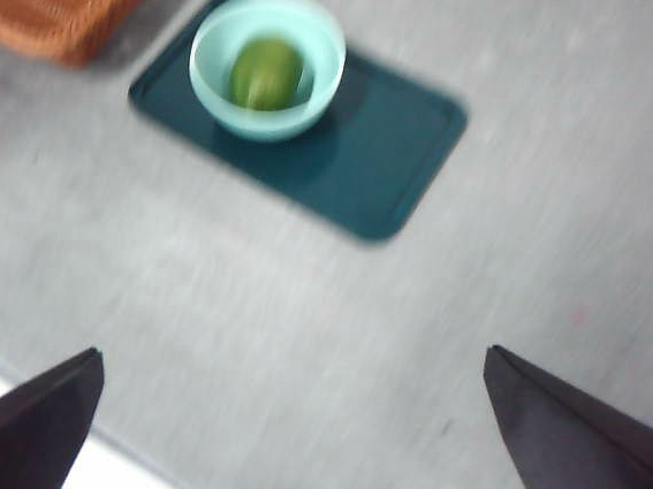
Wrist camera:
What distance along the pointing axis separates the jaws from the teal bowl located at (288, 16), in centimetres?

36.1

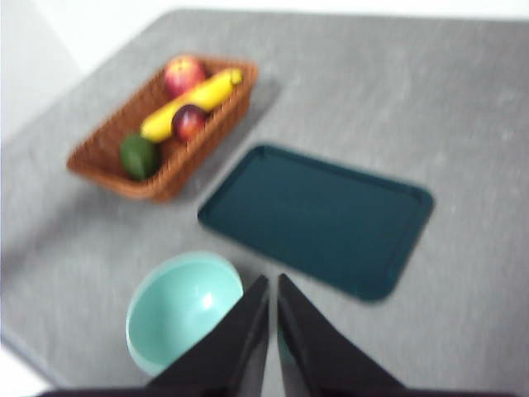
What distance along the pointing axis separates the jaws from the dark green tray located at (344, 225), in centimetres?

29.4

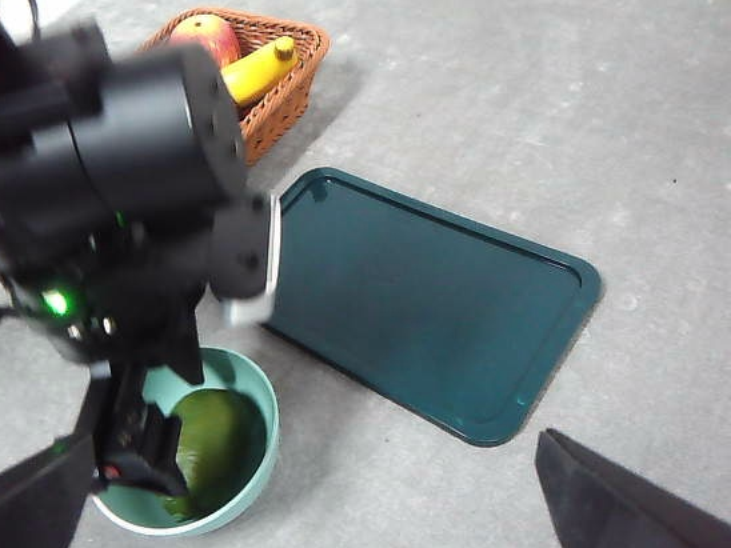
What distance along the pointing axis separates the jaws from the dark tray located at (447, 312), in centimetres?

29.8

